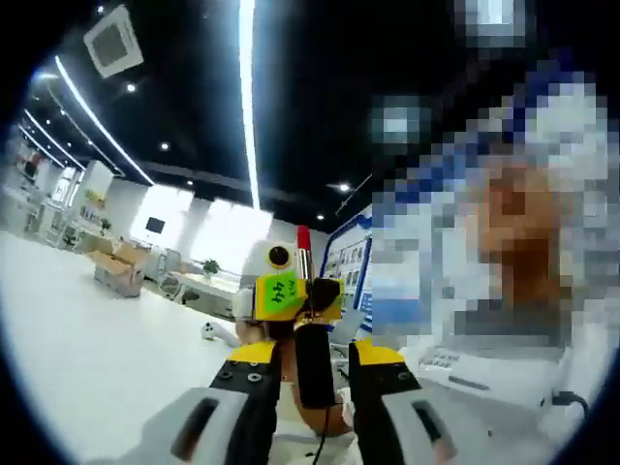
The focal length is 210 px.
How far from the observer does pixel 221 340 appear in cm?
58.3

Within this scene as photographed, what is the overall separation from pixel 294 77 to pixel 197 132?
2174 mm

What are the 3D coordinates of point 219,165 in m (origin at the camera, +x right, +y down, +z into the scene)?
(-2.051, -1.690, 3.824)

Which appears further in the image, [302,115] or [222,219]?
[222,219]

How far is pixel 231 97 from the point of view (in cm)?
207.3

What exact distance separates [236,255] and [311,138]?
354.2 centimetres

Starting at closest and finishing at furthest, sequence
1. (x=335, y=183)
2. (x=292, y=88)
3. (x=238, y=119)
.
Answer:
(x=292, y=88)
(x=238, y=119)
(x=335, y=183)

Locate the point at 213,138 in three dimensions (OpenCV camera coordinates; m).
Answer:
(-1.803, -1.884, 2.965)

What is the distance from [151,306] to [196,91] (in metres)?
2.917

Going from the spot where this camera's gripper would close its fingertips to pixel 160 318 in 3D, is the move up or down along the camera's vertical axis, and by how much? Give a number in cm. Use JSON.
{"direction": "down", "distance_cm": 21.0}

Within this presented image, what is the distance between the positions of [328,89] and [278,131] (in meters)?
1.097

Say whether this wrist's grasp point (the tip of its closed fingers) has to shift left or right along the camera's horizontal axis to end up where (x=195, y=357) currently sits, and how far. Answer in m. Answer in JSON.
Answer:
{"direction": "left", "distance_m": 0.295}

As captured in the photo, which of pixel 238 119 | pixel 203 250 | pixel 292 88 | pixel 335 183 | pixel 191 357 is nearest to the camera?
pixel 191 357

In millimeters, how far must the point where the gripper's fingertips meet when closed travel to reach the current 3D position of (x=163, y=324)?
649

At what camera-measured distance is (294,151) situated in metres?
3.090

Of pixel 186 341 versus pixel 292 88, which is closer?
pixel 186 341

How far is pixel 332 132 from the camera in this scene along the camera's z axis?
8.341 feet

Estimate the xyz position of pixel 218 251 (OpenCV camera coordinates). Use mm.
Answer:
(-2504, 199, 4901)

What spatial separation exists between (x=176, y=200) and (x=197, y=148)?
2.467 meters

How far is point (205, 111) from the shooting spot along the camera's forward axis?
2344 millimetres

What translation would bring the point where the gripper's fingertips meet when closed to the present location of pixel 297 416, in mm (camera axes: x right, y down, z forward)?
(-29, 276, 160)

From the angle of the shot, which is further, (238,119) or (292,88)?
(238,119)

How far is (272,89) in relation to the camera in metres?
1.941

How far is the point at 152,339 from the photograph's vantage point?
0.361 meters

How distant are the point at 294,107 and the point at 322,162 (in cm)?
116.5

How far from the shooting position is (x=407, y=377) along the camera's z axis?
67mm

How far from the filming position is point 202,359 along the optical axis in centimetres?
39.5
